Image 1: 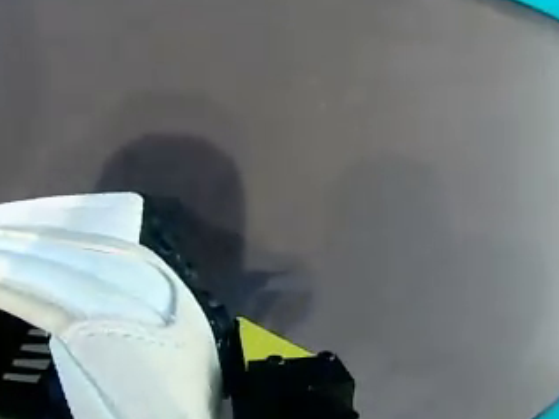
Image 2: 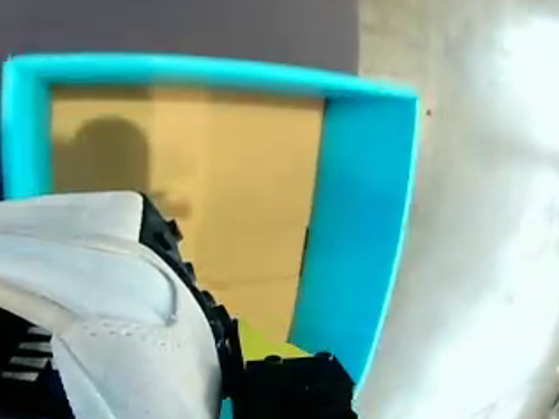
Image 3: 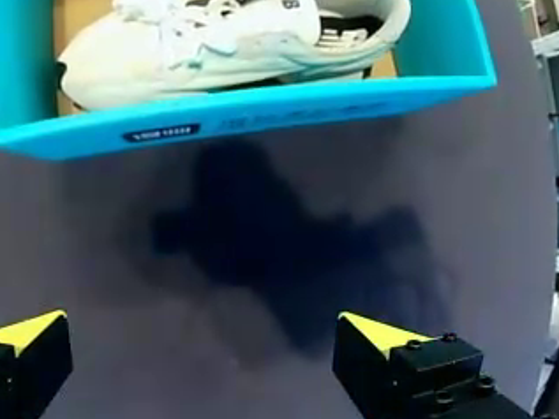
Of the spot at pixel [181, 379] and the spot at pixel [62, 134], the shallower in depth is the spot at pixel [62, 134].
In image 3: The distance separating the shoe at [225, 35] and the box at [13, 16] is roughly 15.9 centimetres.
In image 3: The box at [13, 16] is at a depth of 18.9 centimetres.
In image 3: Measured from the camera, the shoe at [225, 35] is 23.0 centimetres away.
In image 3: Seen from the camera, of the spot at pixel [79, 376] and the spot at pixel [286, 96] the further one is the spot at pixel [79, 376].
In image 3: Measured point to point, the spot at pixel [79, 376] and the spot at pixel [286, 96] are 33.2 centimetres apart.
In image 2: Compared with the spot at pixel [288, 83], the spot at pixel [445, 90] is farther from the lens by 130.8 centimetres.
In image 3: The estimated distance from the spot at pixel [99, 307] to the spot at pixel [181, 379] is 11.1 centimetres.
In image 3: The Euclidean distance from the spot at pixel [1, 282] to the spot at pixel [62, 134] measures 21.4 centimetres.
